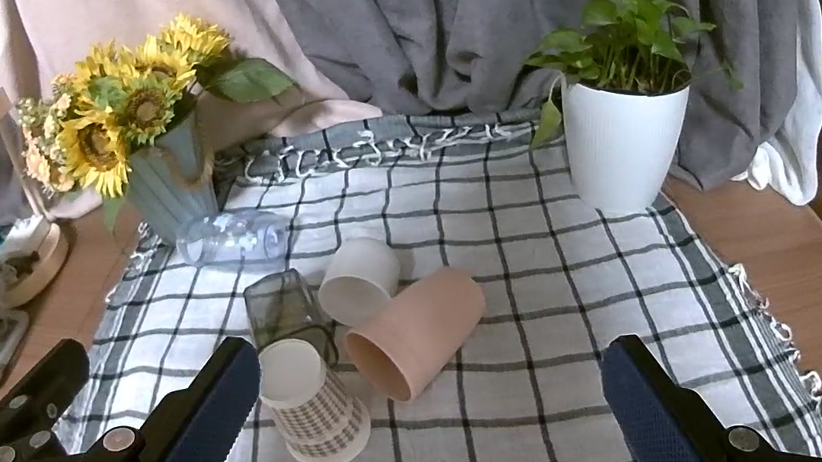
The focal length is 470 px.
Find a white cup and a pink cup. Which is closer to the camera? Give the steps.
White cup: pixel (361, 275), depth ≈ 39.1 cm
Pink cup: pixel (399, 350), depth ≈ 32.5 cm
Compare the depths: 32.5 < 39.1
Answer: pink cup
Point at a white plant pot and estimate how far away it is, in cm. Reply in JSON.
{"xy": [619, 138], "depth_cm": 43.4}
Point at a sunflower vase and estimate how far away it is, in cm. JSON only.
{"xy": [171, 189], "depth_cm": 50.2}
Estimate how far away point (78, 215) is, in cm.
67.8
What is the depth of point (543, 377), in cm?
36.0
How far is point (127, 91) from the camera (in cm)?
39.6
